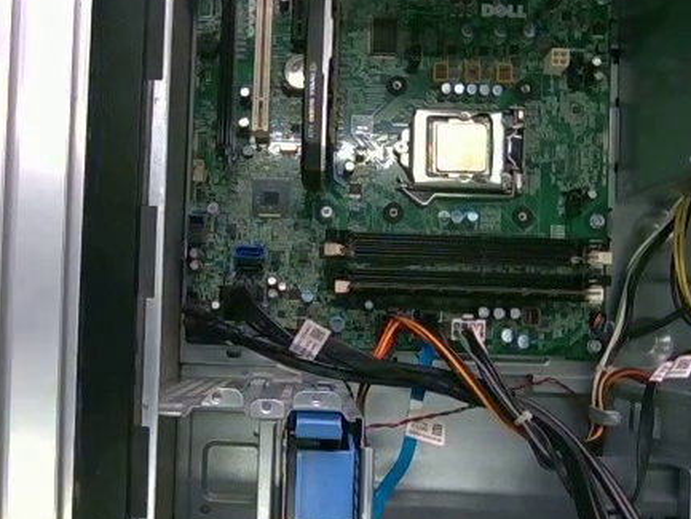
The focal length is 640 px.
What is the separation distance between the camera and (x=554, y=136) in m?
0.390

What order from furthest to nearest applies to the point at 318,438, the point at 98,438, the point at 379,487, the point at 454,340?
the point at 454,340 > the point at 379,487 > the point at 318,438 > the point at 98,438

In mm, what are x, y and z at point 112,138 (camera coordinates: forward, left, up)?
(215, 80, 41)

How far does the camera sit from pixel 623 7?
0.402m

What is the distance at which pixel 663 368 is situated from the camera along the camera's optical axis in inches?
12.46

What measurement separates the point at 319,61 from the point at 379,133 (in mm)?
80

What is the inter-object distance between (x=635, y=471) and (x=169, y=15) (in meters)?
0.290

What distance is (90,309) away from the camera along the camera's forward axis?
0.207m

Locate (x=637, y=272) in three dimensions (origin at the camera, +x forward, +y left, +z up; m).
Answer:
(0.378, -0.167, -0.008)

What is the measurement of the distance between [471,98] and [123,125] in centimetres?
23.3

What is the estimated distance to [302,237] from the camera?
374mm

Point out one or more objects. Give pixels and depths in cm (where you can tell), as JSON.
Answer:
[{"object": "disk", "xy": [323, 476], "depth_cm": 22.4}, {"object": "orange wires", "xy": [461, 369]}]

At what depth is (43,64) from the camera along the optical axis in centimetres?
39.7

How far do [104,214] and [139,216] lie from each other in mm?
12

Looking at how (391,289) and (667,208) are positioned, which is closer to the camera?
(391,289)

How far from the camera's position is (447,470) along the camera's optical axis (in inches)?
15.08

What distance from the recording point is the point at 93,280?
0.209 m

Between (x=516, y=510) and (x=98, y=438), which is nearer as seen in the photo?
(x=98, y=438)
